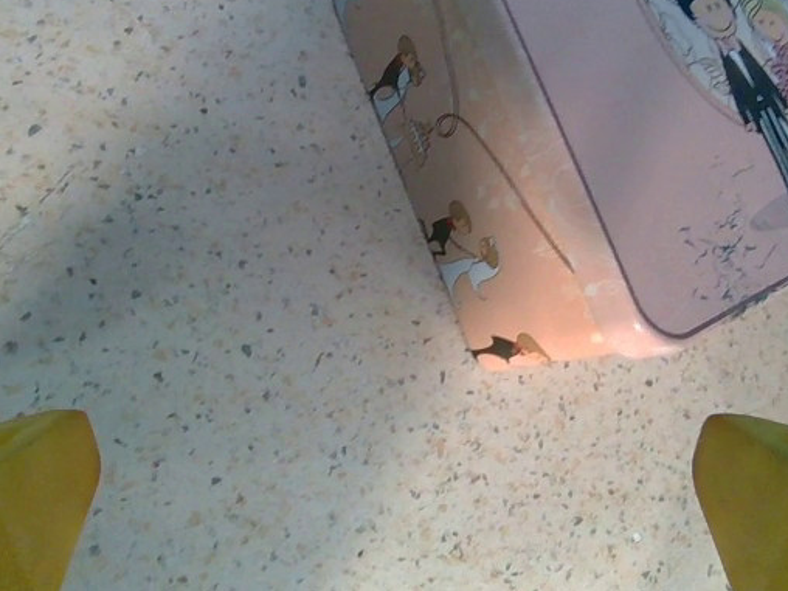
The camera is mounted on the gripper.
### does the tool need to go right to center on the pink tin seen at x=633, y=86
yes

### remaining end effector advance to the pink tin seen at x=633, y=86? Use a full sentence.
Measured along the approach axis, the fingertips are short of the pink tin seen at x=633, y=86 by 11.8 cm.

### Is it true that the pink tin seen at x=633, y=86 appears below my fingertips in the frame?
No.

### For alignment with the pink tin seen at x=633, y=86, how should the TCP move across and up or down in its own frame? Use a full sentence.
The sideways and vertical offset from the gripper's axis to the pink tin seen at x=633, y=86 is 7.3 cm to the right and 2.6 cm up.

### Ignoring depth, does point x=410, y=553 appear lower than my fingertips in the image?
Yes.

